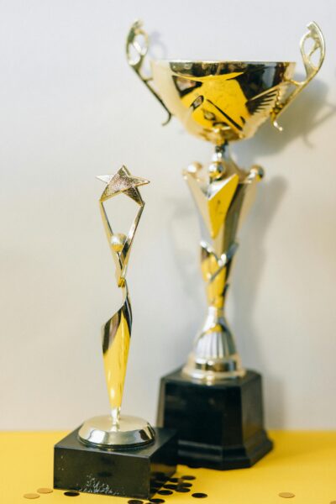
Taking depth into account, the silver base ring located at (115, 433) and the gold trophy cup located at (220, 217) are 0.181m apart.
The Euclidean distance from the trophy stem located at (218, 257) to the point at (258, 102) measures 0.117m.
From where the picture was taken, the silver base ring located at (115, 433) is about 0.804m away.
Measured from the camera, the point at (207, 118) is 0.873m away.
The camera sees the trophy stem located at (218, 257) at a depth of 0.900m.
